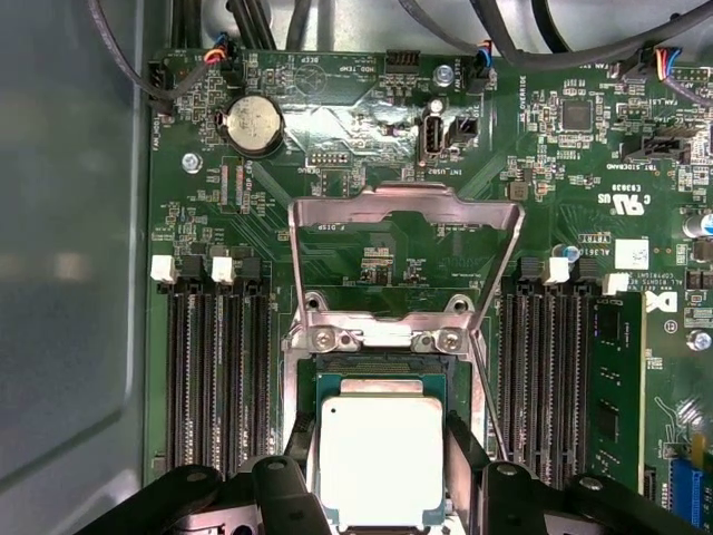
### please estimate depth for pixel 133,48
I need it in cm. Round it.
About 15 centimeters

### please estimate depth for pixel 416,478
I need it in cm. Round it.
About 14 centimeters

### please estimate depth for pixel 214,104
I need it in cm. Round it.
About 17 centimeters

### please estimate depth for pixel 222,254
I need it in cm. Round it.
About 17 centimeters

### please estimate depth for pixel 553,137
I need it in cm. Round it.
About 17 centimeters

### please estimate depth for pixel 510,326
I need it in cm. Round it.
About 16 centimeters

